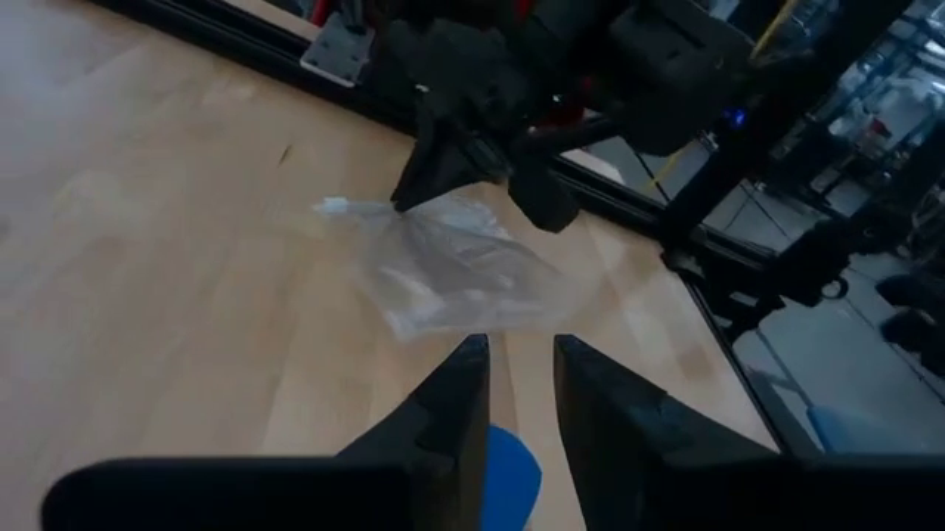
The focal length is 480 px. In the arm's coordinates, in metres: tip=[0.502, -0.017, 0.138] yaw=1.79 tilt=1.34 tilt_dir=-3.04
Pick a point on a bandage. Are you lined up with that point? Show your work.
Bandage: pixel (508, 471)
Spot straight below the gripper: below the picture
Error right in the picture ≈ 0.058 m
Error up in the picture ≈ 0.046 m
Picture right, in the arm's axes = (cos(yaw), sin(yaw)) = (cos(1.79), sin(1.79)) = (-0.217, 0.976)
Picture up, in the arm's axes = (-sin(yaw), cos(yaw)) = (-0.976, -0.217)
Move = error right · picture right + error up · picture up = 0.058 · (-0.217, 0.976) + 0.046 · (-0.976, -0.217) = (-0.057, 0.047) m
New position = tip + move = (0.502, -0.017) + (-0.057, 0.047) = (0.445, 0.030) m
Distance to move = √((-0.057)² + 0.047²) = 0.074 m
Lined up (within 0.02 m)? 0.074 ≥ 0.02, so no
